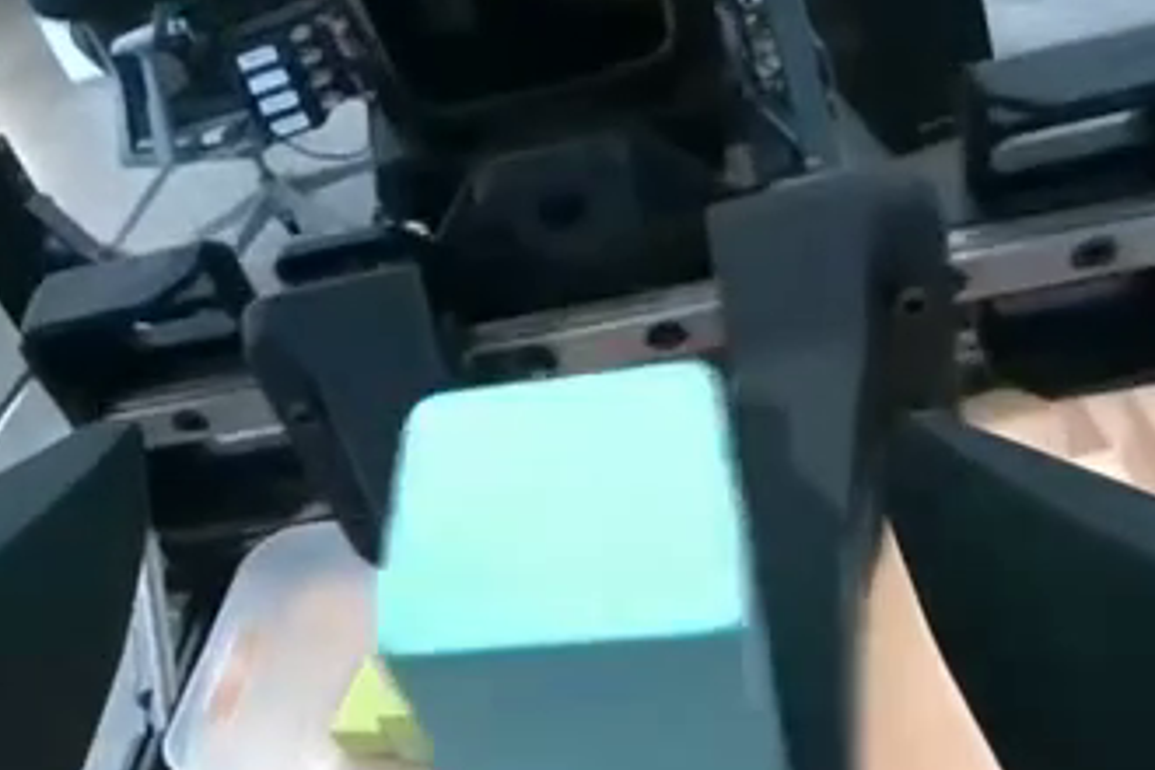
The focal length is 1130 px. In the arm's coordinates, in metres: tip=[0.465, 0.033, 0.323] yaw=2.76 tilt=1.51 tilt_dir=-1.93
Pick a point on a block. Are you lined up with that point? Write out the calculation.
Block: at (568, 621)
Spot straight below the gripper: (538, 454)
Gap right in the image ~ 0.000 m
Gap up in the image ~ -0.022 m
Image right, in the arm's axes = (cos(yaw), sin(yaw)) = (cos(2.76), sin(2.76)) = (-0.928, 0.372)
Image up, in the arm's axes = (-sin(yaw), cos(yaw)) = (-0.372, -0.928)
Move = gap right * image right + gap up * image up = 0.000 * (-0.928, 0.372) + (-0.022) * (-0.372, -0.928) = (0.008, 0.020) m
New position = tip + move = (0.465, 0.033) + (0.008, 0.020) = (0.473, 0.053) m
Length of the move = sqrt(0.008**2 + 0.020**2) = 0.022 m
Lined up (within 0.02 m)? 0.022 >= 0.02, so no
